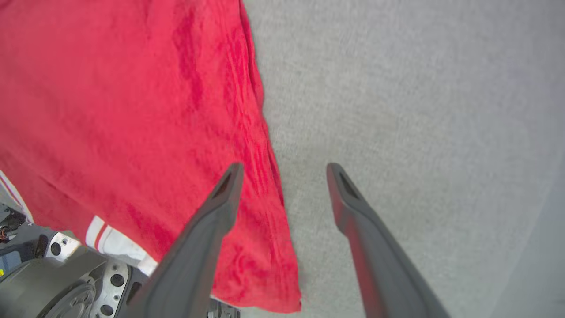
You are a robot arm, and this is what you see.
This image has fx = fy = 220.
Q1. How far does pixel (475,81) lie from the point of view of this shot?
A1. 178 mm.

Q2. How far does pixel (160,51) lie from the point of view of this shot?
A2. 168 mm.

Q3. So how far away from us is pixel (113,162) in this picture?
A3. 175 mm.

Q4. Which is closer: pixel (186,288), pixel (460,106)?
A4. Pixel (186,288).

